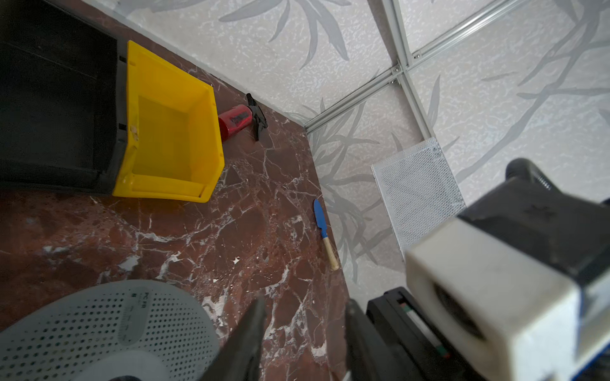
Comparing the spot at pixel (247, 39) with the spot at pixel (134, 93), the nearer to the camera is the spot at pixel (134, 93).
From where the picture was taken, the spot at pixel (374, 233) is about 72.8 cm away.
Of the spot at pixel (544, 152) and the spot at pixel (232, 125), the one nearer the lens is the spot at pixel (232, 125).
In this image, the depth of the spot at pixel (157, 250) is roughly 29.2 cm.
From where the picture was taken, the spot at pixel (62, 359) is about 16.0 cm away.
